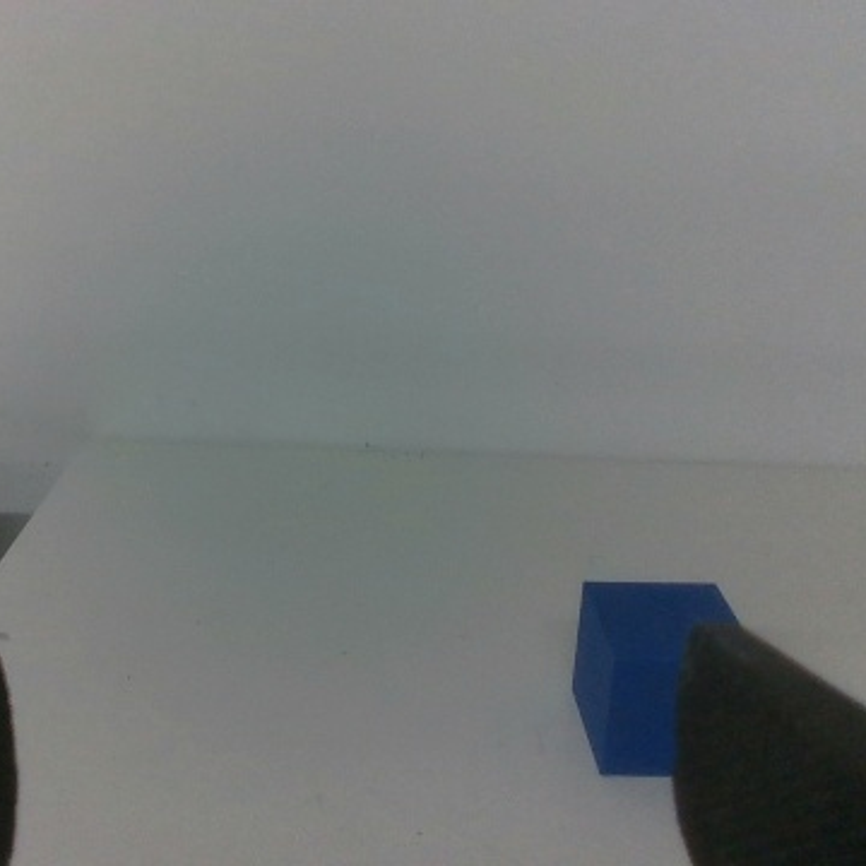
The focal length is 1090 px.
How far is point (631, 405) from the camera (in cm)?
62.9
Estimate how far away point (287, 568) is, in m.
0.527
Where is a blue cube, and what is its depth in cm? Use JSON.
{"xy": [641, 617], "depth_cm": 40.2}
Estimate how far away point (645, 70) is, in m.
0.557
